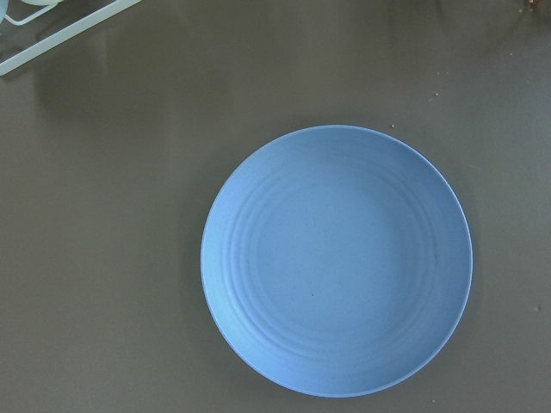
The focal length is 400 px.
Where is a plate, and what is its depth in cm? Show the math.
Pixel: (336, 262)
Edges: (201, 261), (473, 261)
Apparent size = 473 - 201 = 272 px
Actual size ≈ 23.0 cm
Depth = focal length * actual size / apparent size = 400 * 23.0 / 272 = 33.8 cm
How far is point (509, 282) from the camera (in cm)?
35.9
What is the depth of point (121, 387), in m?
0.361
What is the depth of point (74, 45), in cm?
36.9
